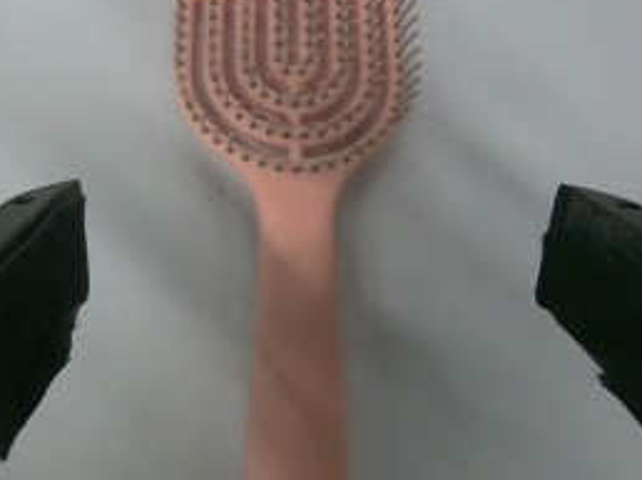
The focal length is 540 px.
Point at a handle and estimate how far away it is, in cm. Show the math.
Location: (297, 379)
Endpoints: (257, 323), (339, 323)
Apparent size = 339 - 257 = 82 px
True size ≈ 2.3 cm
Depth = focal length · true size / apparent size = 540 · 2.3 / 82 = 15.1 cm
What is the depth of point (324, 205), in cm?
15.4
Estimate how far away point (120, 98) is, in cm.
16.9
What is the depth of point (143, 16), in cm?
17.3
